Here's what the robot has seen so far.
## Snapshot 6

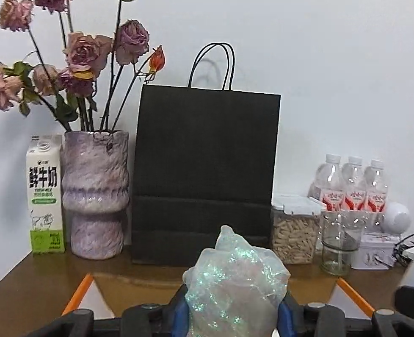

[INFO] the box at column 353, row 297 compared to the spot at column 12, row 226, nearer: The box at column 353, row 297
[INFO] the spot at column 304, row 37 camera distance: 66 cm
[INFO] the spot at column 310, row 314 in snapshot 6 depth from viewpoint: 10 cm
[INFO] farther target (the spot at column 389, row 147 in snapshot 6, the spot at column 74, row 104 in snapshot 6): The spot at column 389, row 147 in snapshot 6
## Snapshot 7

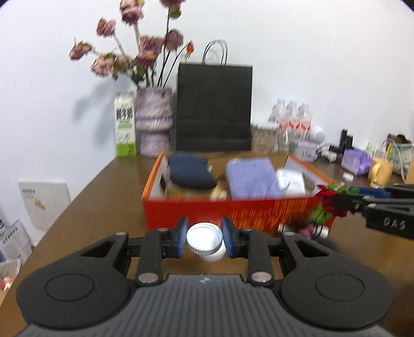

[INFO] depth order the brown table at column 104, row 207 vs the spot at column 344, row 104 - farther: The spot at column 344, row 104
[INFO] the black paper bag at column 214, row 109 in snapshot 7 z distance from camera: 64 cm
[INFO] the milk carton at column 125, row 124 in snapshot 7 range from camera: 64 cm
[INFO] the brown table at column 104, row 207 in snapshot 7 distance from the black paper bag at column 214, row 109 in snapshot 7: 47 cm
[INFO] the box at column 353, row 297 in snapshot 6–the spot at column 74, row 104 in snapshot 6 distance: 55 cm
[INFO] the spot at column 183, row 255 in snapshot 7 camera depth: 25 cm
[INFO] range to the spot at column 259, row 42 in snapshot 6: 66 cm
